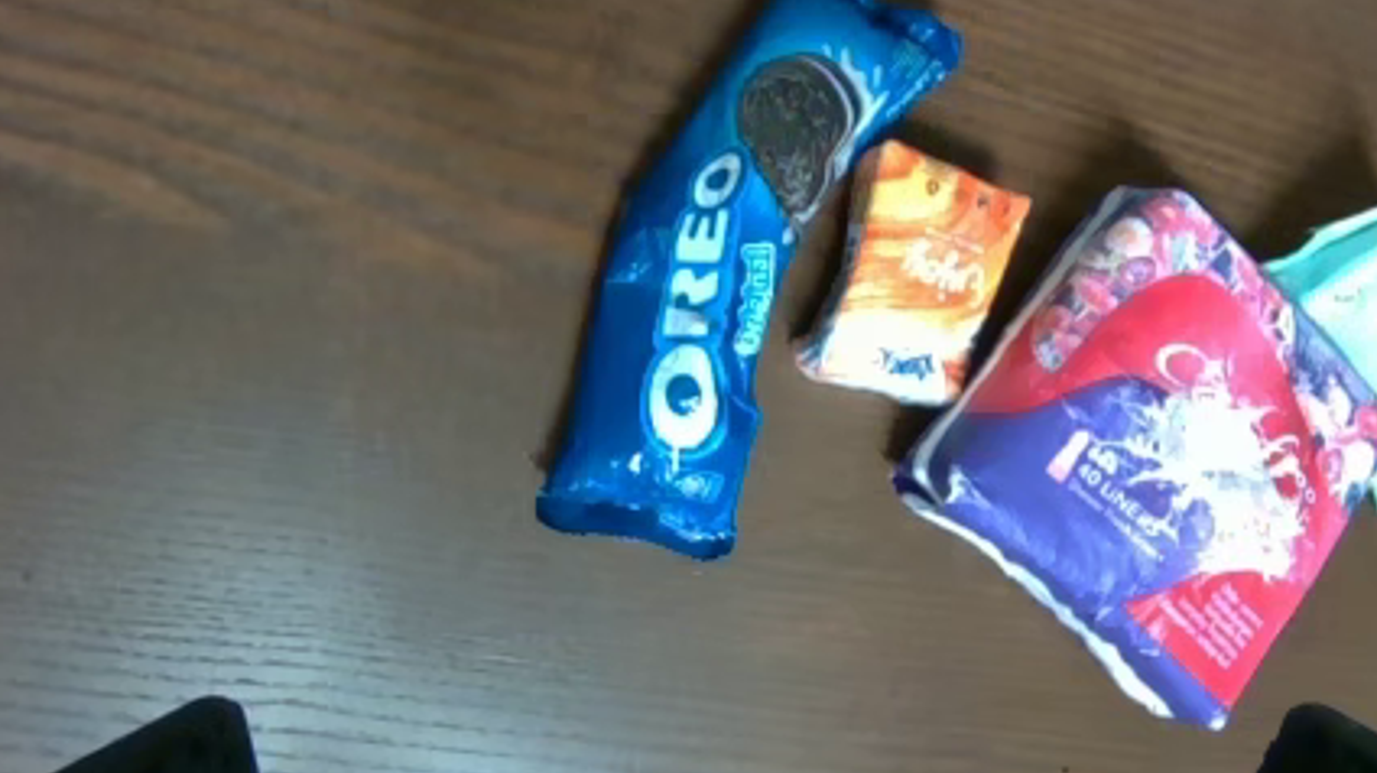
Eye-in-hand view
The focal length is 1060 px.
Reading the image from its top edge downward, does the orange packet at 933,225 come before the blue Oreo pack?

no

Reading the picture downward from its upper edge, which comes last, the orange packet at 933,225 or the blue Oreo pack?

the orange packet

